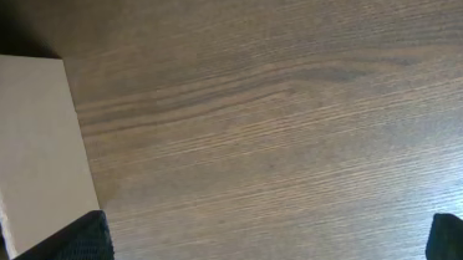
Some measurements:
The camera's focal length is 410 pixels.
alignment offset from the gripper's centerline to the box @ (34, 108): Left 0.18 meters, down 0.07 meters.
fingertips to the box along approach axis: 0.19 meters.
